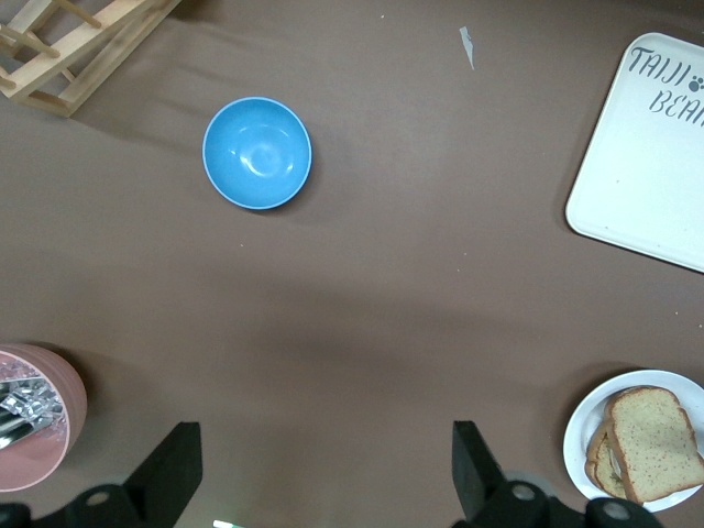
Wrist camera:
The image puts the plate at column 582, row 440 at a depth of 61.5 cm.
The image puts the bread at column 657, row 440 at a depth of 57.4 cm.
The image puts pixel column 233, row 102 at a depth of 51.0 cm.
